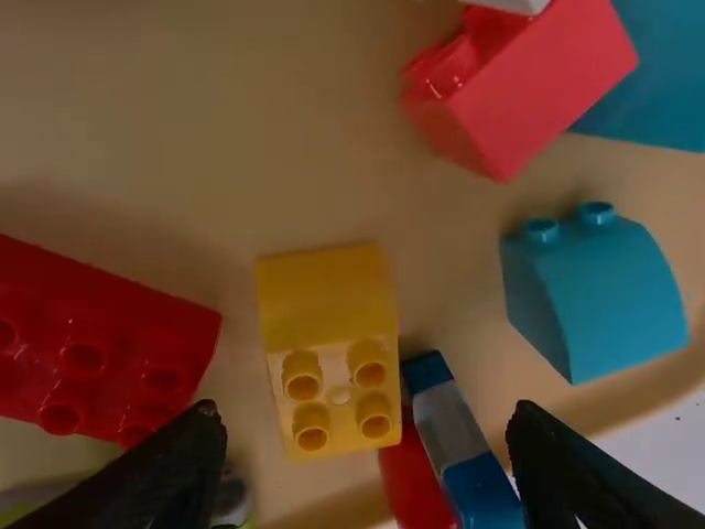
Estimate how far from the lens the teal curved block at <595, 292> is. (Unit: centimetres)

10.4cm

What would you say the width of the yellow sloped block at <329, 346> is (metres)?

0.031m

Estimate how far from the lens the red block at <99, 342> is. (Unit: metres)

0.092m

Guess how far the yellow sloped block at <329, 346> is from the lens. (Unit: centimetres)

9.9cm

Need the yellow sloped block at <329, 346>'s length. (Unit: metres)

0.053m

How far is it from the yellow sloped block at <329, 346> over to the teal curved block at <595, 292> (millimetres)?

66mm

